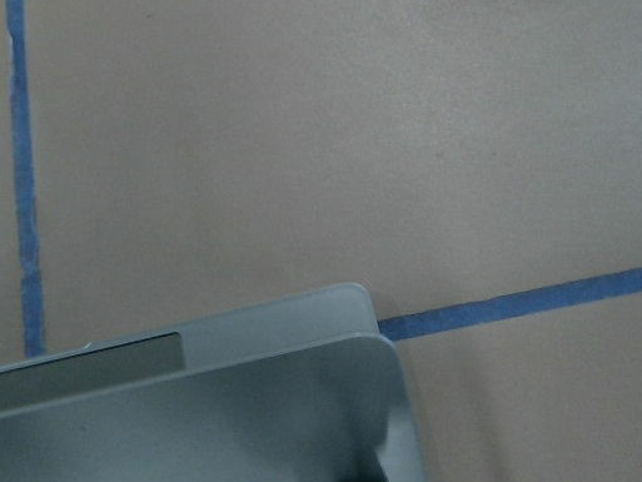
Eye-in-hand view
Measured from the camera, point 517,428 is 245 millimeters away.
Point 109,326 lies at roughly 268 millimeters from the camera.
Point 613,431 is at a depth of 242 millimeters.
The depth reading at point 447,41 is 289 millimeters.
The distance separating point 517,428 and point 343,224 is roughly 114 millimeters.
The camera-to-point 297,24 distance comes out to 298 millimeters.
